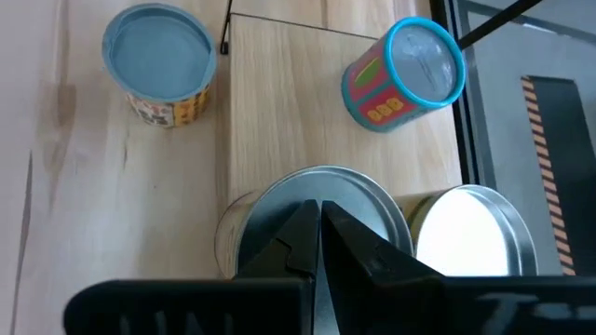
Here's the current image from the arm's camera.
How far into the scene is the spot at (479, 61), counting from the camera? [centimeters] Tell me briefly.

The depth of the spot at (479, 61) is 160.1 cm.

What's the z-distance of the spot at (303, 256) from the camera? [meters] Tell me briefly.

The z-distance from the camera to the spot at (303, 256) is 0.067 m.

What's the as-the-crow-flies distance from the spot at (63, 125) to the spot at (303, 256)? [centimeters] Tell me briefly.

A string stretched from the spot at (63, 125) to the spot at (303, 256) would measure 21.9 cm.

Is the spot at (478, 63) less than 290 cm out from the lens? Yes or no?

Yes

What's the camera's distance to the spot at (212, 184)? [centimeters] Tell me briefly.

The depth of the spot at (212, 184) is 23.2 cm.

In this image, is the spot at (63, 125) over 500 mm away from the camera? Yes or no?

No

